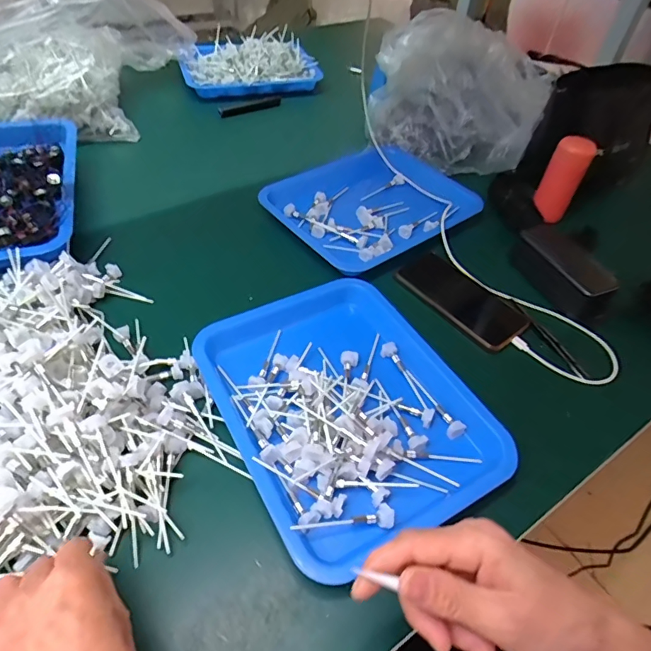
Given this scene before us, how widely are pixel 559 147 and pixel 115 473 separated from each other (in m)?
0.69

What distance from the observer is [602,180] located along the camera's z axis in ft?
2.57

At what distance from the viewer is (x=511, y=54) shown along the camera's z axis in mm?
780

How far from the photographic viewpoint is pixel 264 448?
1.356 feet

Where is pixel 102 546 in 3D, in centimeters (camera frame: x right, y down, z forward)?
(-17.2, 17.1, 35.9)

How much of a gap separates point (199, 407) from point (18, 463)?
0.504 ft

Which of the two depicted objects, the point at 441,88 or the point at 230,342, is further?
the point at 441,88

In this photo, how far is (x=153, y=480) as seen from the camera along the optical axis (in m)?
0.39

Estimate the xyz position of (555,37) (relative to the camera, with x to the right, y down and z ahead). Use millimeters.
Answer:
(1067, -1337, 2153)

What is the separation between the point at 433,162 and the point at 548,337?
0.39 m

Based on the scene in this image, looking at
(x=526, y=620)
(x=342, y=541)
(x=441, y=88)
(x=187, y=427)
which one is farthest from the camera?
(x=441, y=88)

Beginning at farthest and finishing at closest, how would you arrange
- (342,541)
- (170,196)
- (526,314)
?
(170,196), (526,314), (342,541)

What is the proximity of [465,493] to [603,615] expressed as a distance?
16.2cm

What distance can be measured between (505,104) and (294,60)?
48.2 centimetres

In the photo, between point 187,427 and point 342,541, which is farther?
point 187,427

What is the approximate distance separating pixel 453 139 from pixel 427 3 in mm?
1867

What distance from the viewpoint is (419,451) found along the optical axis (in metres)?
0.44

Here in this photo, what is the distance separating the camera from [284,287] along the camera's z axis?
2.847ft

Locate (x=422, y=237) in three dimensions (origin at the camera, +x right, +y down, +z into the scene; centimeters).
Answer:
(13.9, -12.6, 66.1)

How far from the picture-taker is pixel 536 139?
75.1cm

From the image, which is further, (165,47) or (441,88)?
(165,47)

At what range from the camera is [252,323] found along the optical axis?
529 millimetres

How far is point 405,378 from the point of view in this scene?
501 mm
